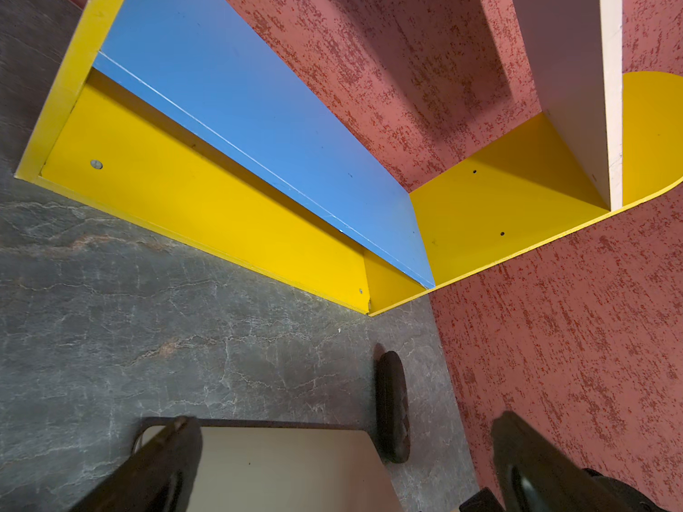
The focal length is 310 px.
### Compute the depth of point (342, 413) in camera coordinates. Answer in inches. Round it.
Measured from the camera, point (342, 413) is 17 in away.

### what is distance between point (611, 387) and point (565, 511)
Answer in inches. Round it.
The direct distance between point (611, 387) and point (565, 511) works out to 33 in.

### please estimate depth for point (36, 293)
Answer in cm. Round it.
Point (36, 293) has a depth from the camera of 24 cm.

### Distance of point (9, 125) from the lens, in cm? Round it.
Seen from the camera, point (9, 125) lies at a depth of 26 cm.

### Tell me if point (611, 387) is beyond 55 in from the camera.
no

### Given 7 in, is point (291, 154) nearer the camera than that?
no

